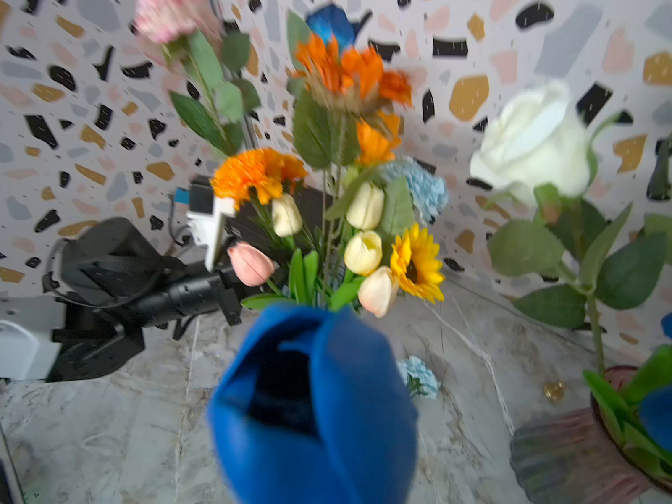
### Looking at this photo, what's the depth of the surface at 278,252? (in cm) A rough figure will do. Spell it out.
thirty-two centimetres

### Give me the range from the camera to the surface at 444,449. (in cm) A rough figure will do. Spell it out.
forty-two centimetres

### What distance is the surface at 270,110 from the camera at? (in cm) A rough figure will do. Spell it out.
seventy-two centimetres

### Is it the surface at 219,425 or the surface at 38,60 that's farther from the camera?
the surface at 38,60

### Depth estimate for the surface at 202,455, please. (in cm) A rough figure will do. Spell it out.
forty-four centimetres

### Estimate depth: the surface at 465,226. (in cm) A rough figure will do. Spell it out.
fifty-six centimetres

